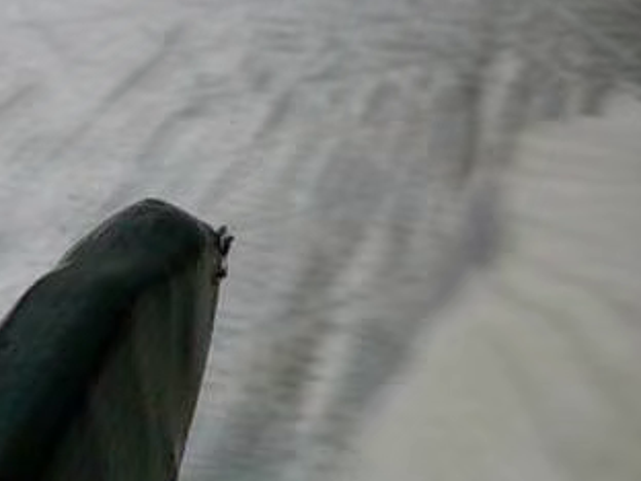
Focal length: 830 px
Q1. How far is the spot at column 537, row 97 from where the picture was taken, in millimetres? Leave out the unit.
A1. 834

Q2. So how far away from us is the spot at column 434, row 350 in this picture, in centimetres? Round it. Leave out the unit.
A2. 42

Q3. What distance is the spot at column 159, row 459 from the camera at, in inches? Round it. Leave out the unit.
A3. 3

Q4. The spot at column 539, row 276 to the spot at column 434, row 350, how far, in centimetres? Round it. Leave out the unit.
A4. 6

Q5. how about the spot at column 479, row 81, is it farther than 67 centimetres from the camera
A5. yes

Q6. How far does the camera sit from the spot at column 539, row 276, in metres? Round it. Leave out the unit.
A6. 0.42

